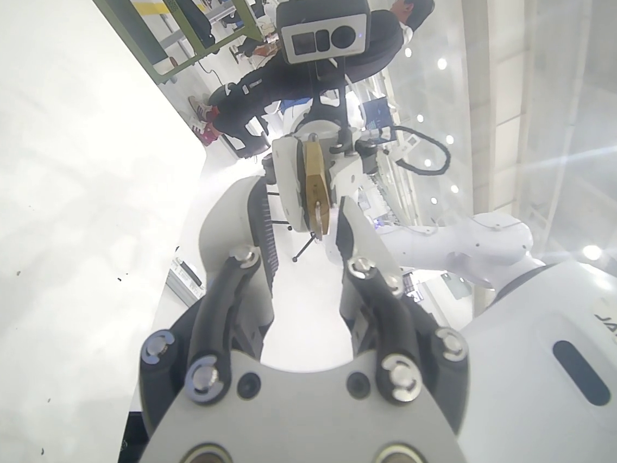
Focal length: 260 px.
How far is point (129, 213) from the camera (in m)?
0.313
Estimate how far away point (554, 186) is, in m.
3.429
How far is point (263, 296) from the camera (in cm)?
9.3
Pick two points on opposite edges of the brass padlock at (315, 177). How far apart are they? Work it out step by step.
Actual span: about 5.8 cm
Edge pixels: (311, 139), (321, 236)
Span in pixels = sqrt((321 - 311)^2 + (236 - 139)^2) = 98 px
